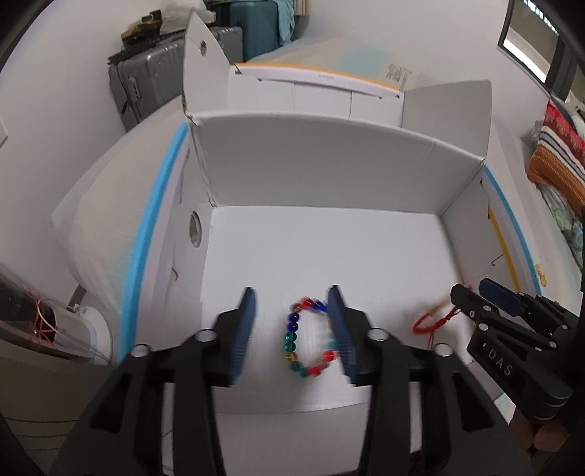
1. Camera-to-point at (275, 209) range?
approx. 10.2in
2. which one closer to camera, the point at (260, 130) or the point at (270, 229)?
the point at (260, 130)
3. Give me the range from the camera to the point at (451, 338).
approx. 7.9in
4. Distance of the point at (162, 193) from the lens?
approx. 4.7in
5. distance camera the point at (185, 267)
approx. 6.5in
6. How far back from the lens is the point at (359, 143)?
approx. 7.4in
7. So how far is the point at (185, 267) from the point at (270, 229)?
approx. 4.2in
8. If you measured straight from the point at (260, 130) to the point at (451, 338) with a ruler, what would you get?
approx. 12.0in
